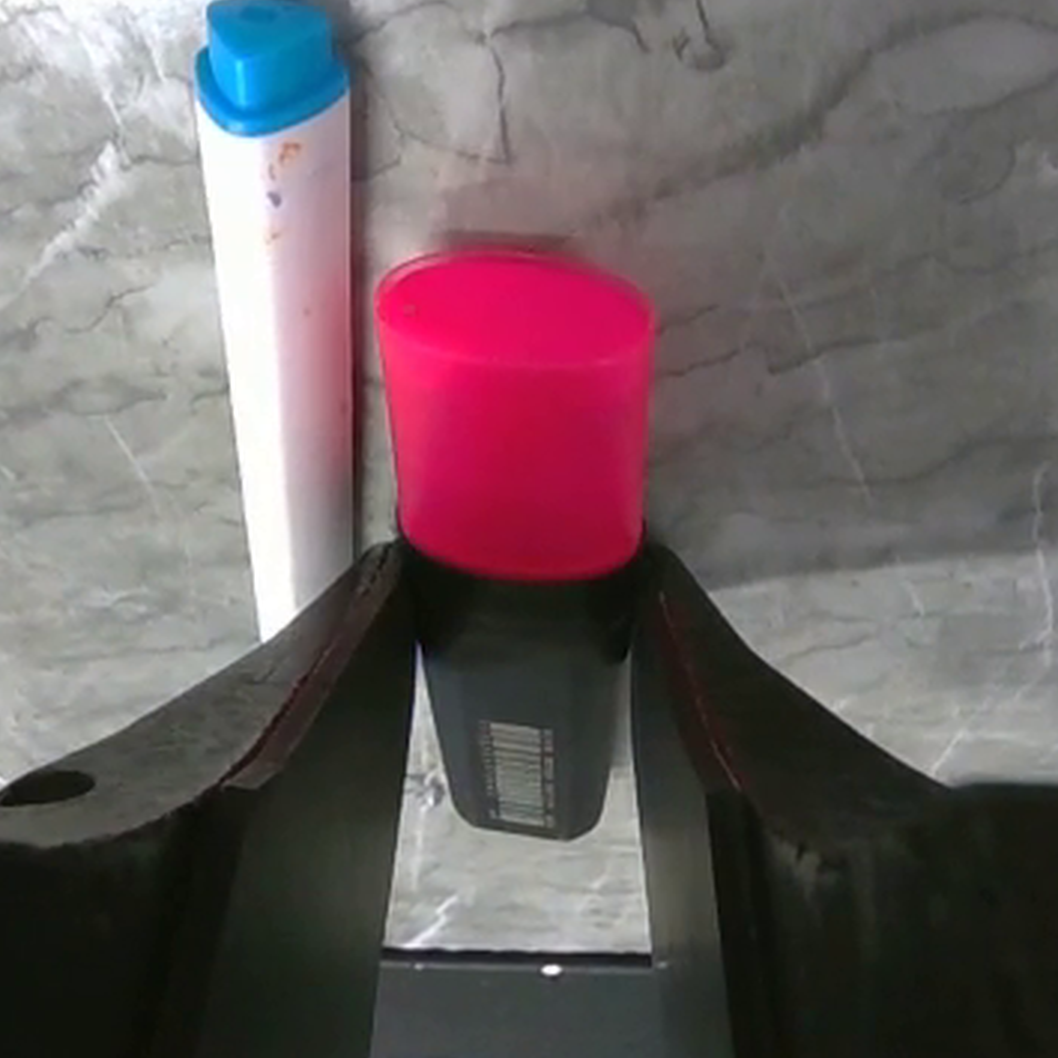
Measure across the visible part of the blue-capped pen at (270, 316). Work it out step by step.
Physical span ≈ 1.3 cm
Edge pixels: (222, 317), (354, 315)
Apparent span = √((354 − 222)² + (317 − 315)²) = 132 px
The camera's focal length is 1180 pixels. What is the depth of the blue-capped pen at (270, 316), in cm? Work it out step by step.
Depth = focal length × physical span ÷ apparent span = 1180 × 1.3 ÷ 132 = 11.6 cm
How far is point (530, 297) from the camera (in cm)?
11.1
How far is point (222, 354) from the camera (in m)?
0.13
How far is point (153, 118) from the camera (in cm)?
11.0
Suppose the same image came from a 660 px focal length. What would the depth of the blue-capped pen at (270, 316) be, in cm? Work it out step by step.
Depth = focal length × physical span ÷ apparent span = 660 × 1.3 ÷ 132 = 6.5 cm
